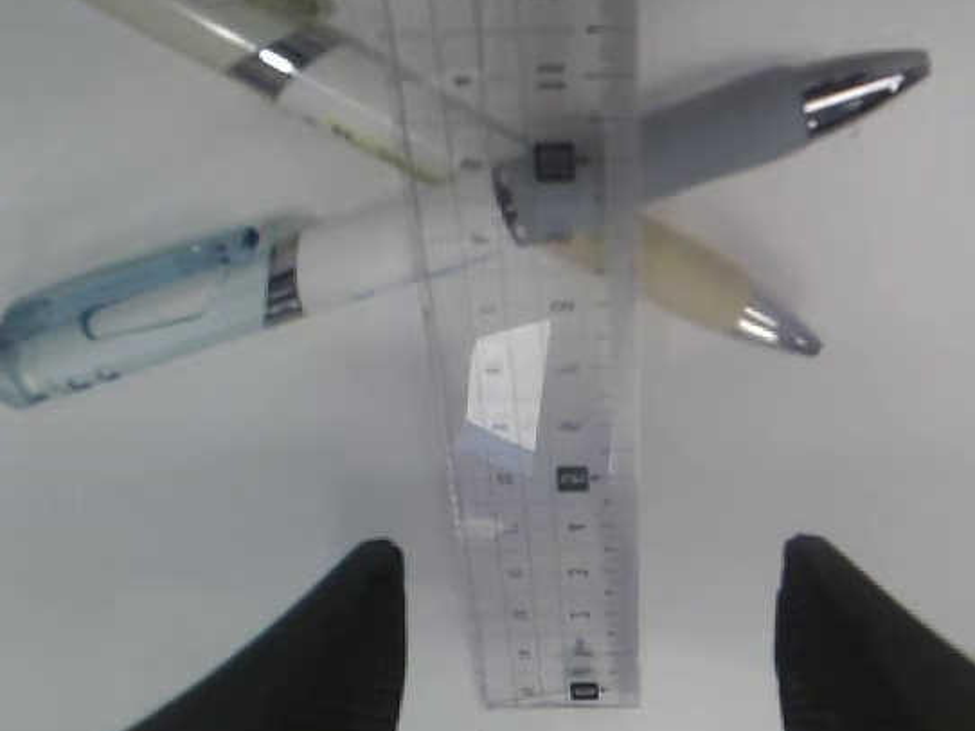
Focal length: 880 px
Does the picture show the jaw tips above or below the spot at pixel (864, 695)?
In the picture, the jaw tips are above the spot at pixel (864, 695).
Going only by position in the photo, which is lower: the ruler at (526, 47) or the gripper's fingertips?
In the photo, the gripper's fingertips appear lower than the ruler at (526, 47).
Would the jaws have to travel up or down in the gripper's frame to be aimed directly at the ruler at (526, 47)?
Move up.
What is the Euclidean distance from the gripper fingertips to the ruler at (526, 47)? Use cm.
The ruler at (526, 47) is 7.2 centimetres away.
